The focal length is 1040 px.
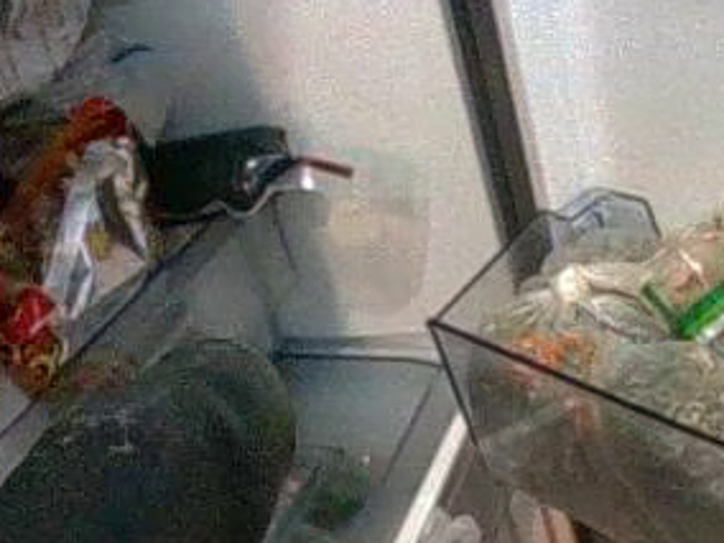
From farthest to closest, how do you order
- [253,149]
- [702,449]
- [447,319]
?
[253,149]
[447,319]
[702,449]

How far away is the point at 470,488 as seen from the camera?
0.538m

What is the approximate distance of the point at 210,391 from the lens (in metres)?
0.088

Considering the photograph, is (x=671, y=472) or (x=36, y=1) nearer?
(x=671, y=472)

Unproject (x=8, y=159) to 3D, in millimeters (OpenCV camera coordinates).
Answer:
(-157, -50, 504)

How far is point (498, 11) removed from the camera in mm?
459

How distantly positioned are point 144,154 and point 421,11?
149 mm

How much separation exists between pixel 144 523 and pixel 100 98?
45.4 cm

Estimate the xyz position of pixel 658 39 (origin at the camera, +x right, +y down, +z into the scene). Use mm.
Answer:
(126, -99, 430)

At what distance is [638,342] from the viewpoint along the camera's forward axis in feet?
1.326

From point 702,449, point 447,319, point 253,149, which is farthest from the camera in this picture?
point 253,149

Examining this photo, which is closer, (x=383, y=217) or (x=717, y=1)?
(x=717, y=1)

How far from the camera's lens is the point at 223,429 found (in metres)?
0.086

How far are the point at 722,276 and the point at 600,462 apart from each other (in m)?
0.095

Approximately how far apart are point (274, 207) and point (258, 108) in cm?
5.5

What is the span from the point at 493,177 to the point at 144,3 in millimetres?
192

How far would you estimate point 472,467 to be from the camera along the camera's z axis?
54.8 cm

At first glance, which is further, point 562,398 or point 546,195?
point 546,195

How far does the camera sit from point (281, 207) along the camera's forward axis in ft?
1.915

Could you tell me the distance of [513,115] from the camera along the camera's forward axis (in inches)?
19.21

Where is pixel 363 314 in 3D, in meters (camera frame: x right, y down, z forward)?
(0.002, 0.026, 0.619)

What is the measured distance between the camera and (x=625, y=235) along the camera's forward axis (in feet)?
1.489

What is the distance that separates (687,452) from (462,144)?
0.723 feet
